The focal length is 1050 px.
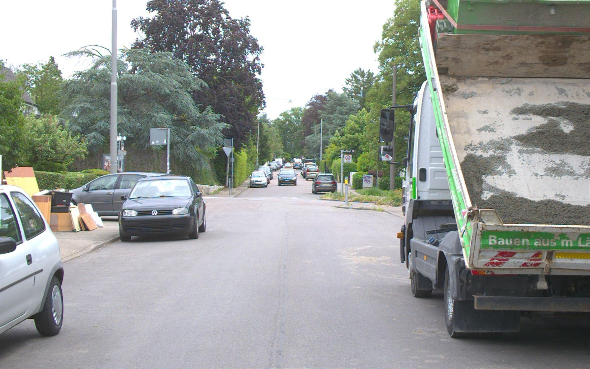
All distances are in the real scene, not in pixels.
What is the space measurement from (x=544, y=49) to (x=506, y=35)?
41 centimetres

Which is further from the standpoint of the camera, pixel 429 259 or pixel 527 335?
pixel 429 259

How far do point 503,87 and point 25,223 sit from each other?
189 inches

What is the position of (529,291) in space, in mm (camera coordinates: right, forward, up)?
(1880, 8383, -877)

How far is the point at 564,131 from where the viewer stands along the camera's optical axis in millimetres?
9738

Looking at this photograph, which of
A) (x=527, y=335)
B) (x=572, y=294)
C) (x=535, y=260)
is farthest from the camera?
(x=527, y=335)

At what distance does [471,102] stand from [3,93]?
1436 centimetres

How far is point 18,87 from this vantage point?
23.1m

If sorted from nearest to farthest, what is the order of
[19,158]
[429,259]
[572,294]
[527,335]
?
[572,294] → [527,335] → [429,259] → [19,158]

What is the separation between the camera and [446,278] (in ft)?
32.7

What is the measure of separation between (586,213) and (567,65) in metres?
2.36

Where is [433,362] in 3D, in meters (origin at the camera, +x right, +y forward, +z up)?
(1.13, 8.44, -1.44)

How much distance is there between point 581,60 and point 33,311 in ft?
18.8

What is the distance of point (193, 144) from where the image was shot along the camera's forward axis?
73.3 meters

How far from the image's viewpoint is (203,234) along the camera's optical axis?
23057mm

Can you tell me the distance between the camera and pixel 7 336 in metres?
8.25

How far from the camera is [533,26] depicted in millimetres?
10288

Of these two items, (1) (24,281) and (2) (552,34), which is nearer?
(1) (24,281)

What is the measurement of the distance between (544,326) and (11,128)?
15.4 m

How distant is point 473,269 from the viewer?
314 inches

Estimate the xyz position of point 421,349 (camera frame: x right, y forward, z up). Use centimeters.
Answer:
(110, 904, -144)

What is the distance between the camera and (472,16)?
10.2 meters

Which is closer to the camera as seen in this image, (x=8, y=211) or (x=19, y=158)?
(x=8, y=211)
